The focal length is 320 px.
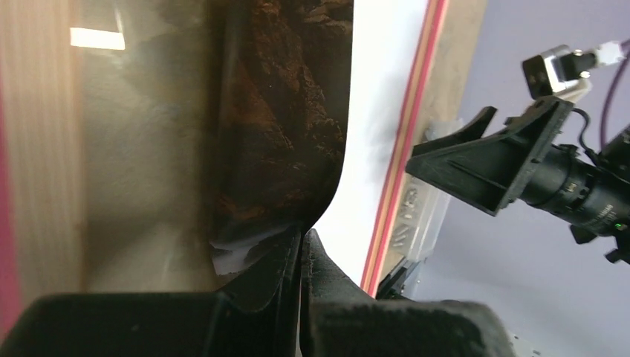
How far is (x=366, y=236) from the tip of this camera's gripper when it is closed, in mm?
224

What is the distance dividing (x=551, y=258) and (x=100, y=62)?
2.566 ft

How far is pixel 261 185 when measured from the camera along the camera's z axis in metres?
0.133

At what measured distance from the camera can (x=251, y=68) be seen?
121 millimetres

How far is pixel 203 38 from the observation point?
0.126m

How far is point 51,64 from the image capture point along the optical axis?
9.0 cm

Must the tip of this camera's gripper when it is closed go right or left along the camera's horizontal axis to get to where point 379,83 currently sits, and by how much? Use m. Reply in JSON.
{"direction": "right", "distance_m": 0.059}

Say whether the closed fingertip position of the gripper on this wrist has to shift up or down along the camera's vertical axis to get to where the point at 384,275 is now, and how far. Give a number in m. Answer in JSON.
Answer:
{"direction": "down", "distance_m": 0.120}

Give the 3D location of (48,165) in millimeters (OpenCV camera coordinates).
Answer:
(-82, -5, 96)

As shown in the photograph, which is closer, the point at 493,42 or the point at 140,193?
the point at 140,193

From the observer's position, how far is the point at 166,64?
0.117 metres

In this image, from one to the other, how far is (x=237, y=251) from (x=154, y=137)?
0.206ft

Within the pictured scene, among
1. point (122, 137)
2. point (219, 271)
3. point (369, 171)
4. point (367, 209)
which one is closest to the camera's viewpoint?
point (122, 137)

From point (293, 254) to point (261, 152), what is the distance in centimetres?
4.4

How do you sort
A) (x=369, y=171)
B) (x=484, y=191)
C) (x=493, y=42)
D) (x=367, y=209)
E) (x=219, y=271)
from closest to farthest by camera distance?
(x=219, y=271)
(x=484, y=191)
(x=369, y=171)
(x=367, y=209)
(x=493, y=42)

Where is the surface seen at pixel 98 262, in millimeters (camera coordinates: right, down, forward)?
(-82, 30, 117)

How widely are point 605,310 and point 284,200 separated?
0.764 meters

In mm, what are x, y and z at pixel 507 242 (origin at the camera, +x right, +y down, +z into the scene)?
(400, 130, 677)

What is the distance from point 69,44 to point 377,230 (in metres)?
0.339

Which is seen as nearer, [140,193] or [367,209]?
[140,193]

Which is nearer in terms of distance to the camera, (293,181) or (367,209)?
(293,181)

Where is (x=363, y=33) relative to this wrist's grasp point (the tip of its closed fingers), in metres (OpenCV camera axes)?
(0.039, -0.130, 0.079)

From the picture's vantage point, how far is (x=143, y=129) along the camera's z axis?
0.384 feet

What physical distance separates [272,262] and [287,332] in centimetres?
2.1

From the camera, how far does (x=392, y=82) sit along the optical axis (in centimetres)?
29.8

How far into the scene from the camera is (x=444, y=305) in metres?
0.034

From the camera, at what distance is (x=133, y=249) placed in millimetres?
127
